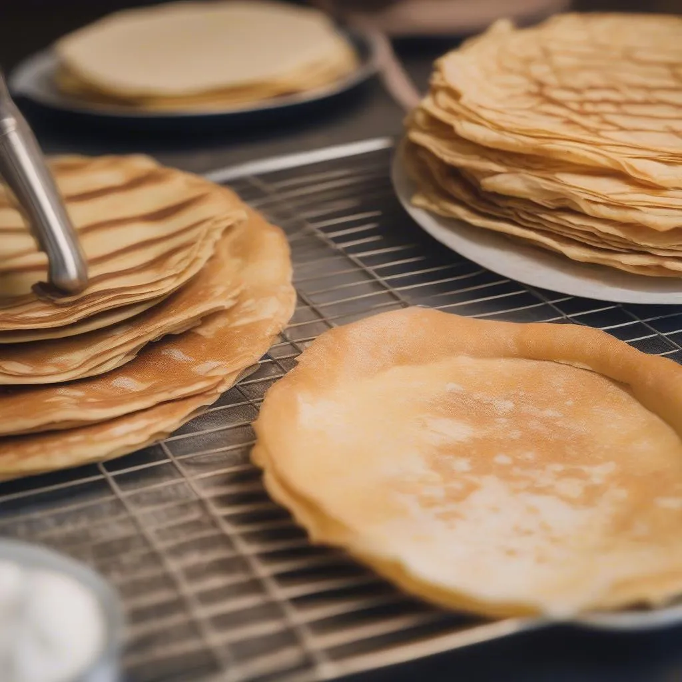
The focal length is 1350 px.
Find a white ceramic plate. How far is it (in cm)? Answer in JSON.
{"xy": [52, 98], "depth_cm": 101.6}
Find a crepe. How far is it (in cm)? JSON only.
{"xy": [221, 97], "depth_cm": 101.0}
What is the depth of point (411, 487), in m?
0.643
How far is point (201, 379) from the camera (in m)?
0.685
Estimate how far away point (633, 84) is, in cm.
86.2
